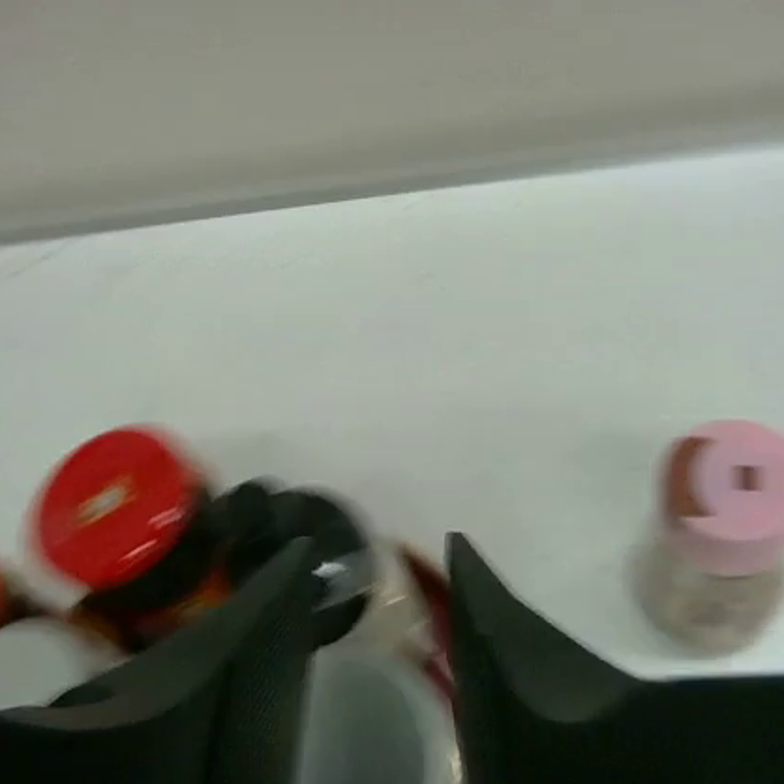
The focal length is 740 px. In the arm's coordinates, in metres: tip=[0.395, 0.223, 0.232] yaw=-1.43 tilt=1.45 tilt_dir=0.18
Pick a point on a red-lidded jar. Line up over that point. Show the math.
Red-lidded jar: at (124, 529)
Going straight down, the gripper lands at: (529, 752)
Offset right in the image ≈ -0.120 m
Offset up in the image ≈ 0.057 m
Image right, in the arm's axes = (cos(yaw), sin(yaw)) = (cos(-1.43), sin(-1.43)) = (0.140, -0.990)
Image up, in the arm's axes = (-sin(yaw), cos(yaw)) = (0.990, 0.140)
Move = offset right × image right + offset up × image up = -0.120 × (0.140, -0.990) + 0.057 × (0.990, 0.140) = (0.040, 0.127) m
Target = tip + move = (0.395, 0.223) + (0.040, 0.127) = (0.435, 0.350) m
Distance to move = √(0.040² + 0.127²) = 0.133 m
Already lined up (within 0.02 m)? 0.133 ≥ 0.02, so no
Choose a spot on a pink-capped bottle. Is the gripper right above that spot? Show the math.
Pink-capped bottle: at (711, 580)
Going straight down, the gripper lands at: (529, 752)
Offset right in the image ≈ 0.081 m
Offset up in the image ≈ 0.042 m
Image right, in the arm's axes = (cos(yaw), sin(yaw)) = (cos(-1.43), sin(-1.43)) = (0.140, -0.990)
Image up, in the arm's axes = (-sin(yaw), cos(yaw)) = (0.990, 0.140)
Move = offset right × image right + offset up × image up = 0.081 × (0.140, -0.990) + 0.042 × (0.990, 0.140) = (0.053, -0.074) m
Target = tip + move = (0.395, 0.223) + (0.053, -0.074) = (0.448, 0.149) m
Distance to move = √(0.053² + (-0.074)²) = 0.091 m
Lined up (within 0.02 m)? 0.091 ≥ 0.02, so no
